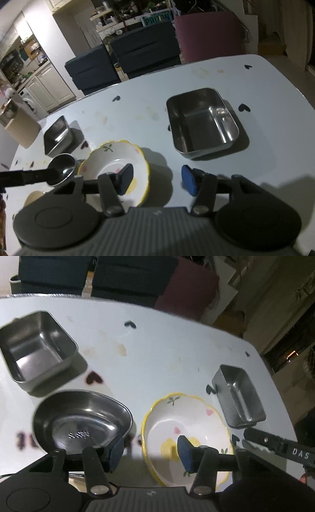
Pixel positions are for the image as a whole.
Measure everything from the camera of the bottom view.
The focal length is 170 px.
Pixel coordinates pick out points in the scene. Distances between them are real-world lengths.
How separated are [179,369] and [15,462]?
32.8 cm

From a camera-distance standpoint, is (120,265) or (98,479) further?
(120,265)

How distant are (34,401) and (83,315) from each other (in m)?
0.222

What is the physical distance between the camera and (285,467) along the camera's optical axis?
0.336 meters

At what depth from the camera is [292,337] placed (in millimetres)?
1881

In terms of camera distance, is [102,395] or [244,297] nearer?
[102,395]

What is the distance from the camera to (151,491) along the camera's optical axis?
0.058m

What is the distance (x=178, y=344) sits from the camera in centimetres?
40.4

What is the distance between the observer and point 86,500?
0.165 feet

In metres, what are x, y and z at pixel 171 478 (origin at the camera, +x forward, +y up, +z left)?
(0.210, -0.126, -0.020)

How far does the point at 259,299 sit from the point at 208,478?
3129mm

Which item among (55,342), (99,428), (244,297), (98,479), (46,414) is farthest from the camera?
(244,297)

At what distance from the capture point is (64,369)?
0.751ft

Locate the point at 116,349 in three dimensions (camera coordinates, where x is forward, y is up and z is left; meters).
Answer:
(0.315, 0.064, 0.076)

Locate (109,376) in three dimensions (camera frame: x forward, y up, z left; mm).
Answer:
(277, 13, 77)

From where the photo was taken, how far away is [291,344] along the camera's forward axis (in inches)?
75.80

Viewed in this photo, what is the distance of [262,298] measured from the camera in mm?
2220

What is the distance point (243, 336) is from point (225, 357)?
2.641 metres

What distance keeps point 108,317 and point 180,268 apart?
1.455 meters

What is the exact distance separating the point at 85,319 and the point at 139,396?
0.209m

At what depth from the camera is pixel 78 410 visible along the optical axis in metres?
0.205

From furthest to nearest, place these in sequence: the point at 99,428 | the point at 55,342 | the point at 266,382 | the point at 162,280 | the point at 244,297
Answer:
the point at 244,297 → the point at 162,280 → the point at 266,382 → the point at 55,342 → the point at 99,428

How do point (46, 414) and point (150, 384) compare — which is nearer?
point (46, 414)
